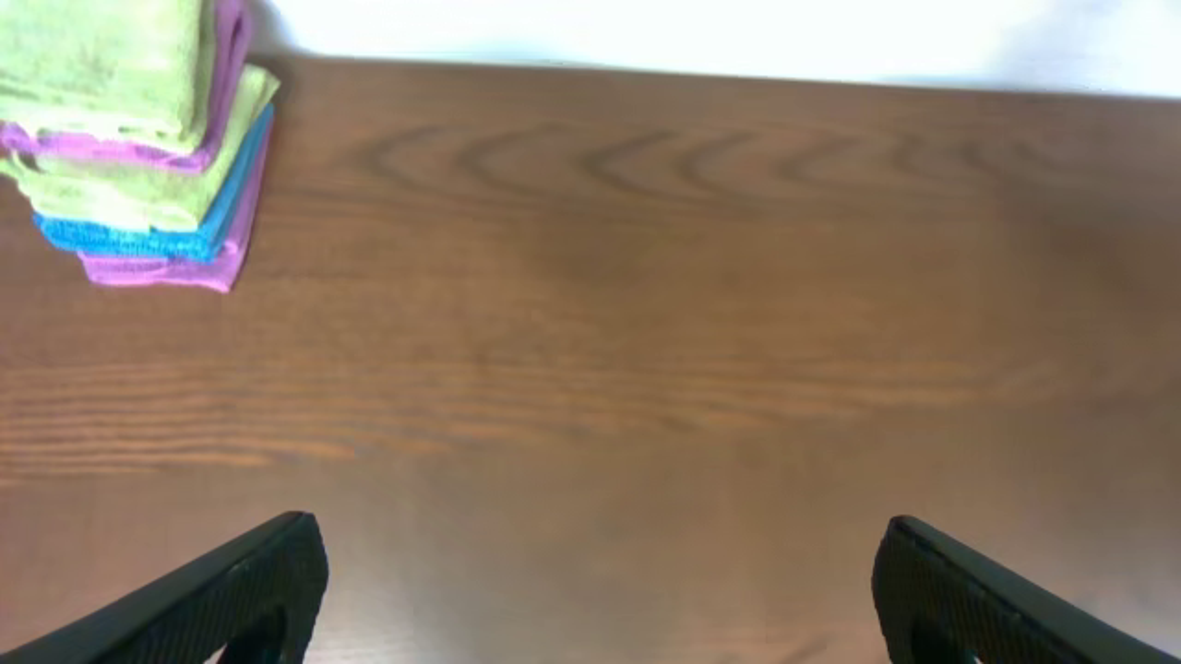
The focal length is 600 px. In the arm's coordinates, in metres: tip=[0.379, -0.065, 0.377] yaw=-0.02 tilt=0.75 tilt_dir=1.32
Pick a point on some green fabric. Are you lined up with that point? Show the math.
Green fabric: pixel (130, 196)
Where the gripper would land if lowered vertically: (484, 508)
Error right in the picture ≈ -0.244 m
Error up in the picture ≈ 0.195 m
Picture right, in the arm's axes = (cos(yaw), sin(yaw)) = (cos(-0.02), sin(-0.02)) = (1.000, -0.020)
Picture up, in the arm's axes = (-sin(yaw), cos(yaw)) = (0.020, 1.000)
Move = error right × picture right + error up × picture up = -0.244 × (1.000, -0.020) + 0.195 × (0.020, 1.000) = (-0.240, 0.200) m
Goal = tip + move = (0.379, -0.065) + (-0.240, 0.200) = (0.139, 0.135) m
Length of the move = √((-0.240)² + 0.200²) = 0.312 m
Lined up (within 0.02 m)? 0.312 ≥ 0.02, so no
